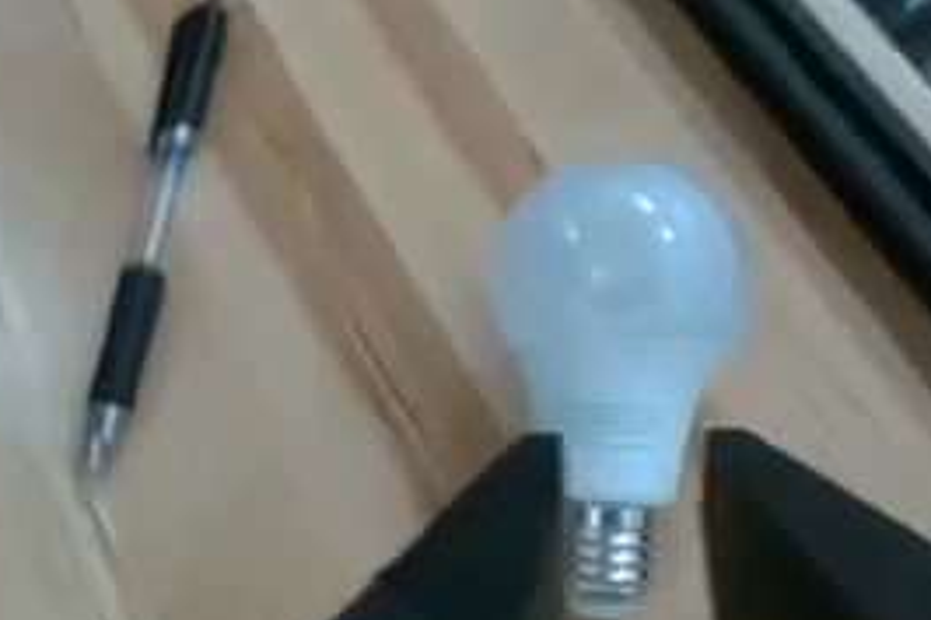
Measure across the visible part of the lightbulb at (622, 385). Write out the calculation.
True size: about 4.4 cm
Edge pixels: (529, 410), (725, 358)
Apparent size = sqrt((725 - 529)^2 + (410 - 358)^2) = 203 px
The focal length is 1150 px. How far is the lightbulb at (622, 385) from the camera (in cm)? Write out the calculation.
Depth = focal length * true size / apparent size = 1150 * 4.4 / 203 = 24.9 cm
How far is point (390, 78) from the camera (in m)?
0.32
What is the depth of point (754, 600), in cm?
9.3
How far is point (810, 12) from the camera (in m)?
0.30
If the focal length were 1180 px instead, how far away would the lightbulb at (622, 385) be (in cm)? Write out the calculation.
Depth = focal length * true size / apparent size = 1180 * 4.4 / 203 = 25.6 cm
